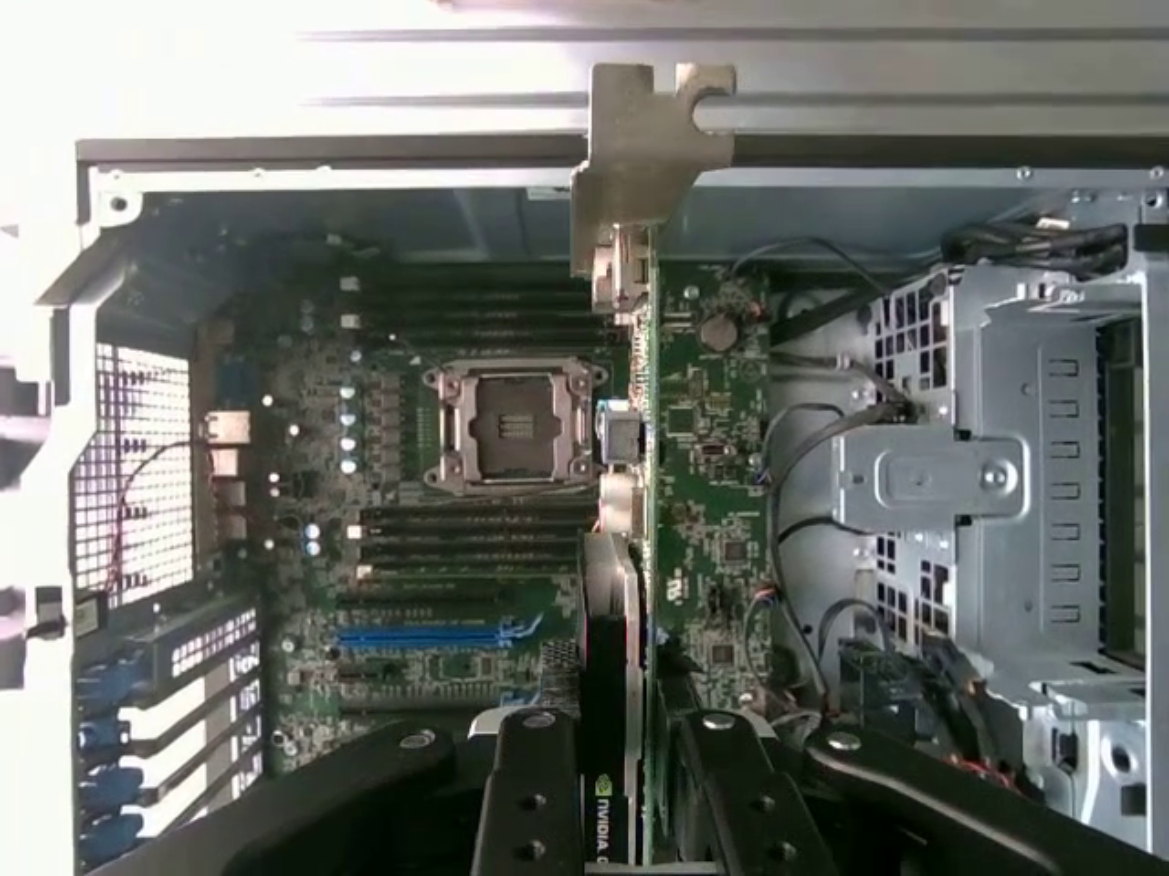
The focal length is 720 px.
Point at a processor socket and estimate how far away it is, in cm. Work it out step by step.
Pixel: (517, 415)
Edge pixels: (514, 360), (514, 491)
Size in pixels = 491 - 360 = 131 px
True size ≈ 7.3 cm
Distance = focal length · true size / size in pixels = 720 · 7.3 / 131 = 40.1 cm
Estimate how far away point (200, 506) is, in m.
0.369
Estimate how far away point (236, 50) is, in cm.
41.7
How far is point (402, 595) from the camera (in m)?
0.399
